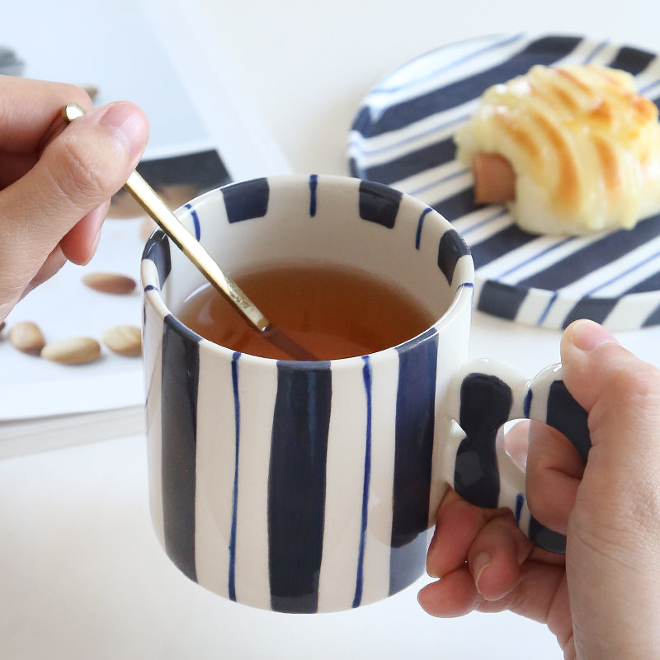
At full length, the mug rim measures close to 8 cm.
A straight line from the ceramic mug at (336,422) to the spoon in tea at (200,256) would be 6 cm long.
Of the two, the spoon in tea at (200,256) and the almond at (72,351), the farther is the almond.
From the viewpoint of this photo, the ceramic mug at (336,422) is 31 cm away.
